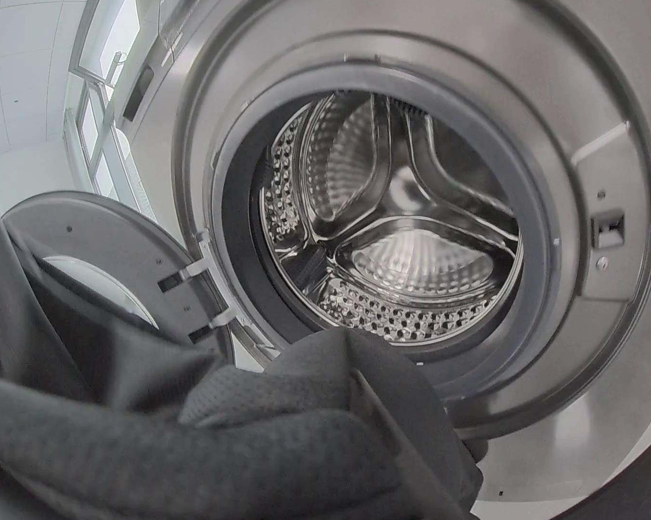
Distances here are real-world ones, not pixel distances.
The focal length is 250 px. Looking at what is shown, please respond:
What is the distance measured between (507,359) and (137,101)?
48.4 centimetres

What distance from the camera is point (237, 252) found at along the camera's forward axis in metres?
0.286

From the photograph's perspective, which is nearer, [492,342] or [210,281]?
[492,342]

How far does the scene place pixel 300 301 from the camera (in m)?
0.352

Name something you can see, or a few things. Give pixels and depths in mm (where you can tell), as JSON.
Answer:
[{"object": "black garment", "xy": [200, 452]}, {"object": "drum", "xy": [391, 241], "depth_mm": 485}]

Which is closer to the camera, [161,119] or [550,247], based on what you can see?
[550,247]

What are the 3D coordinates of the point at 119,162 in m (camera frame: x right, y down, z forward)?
(-2.065, -0.917, 1.912)

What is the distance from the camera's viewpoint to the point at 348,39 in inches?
4.62

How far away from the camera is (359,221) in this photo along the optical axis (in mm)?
496

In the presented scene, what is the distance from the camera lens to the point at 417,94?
0.365ft

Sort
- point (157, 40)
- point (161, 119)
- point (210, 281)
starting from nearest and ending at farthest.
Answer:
1. point (157, 40)
2. point (161, 119)
3. point (210, 281)

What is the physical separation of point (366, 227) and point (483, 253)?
0.229 m

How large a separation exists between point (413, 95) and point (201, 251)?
0.984ft

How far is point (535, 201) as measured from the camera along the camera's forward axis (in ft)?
0.349

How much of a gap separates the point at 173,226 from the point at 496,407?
43.2cm

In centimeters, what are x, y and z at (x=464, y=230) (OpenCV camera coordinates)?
(24.3, -4.7, 39.8)

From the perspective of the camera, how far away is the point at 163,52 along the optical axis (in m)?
0.174

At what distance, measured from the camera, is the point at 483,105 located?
0.100m
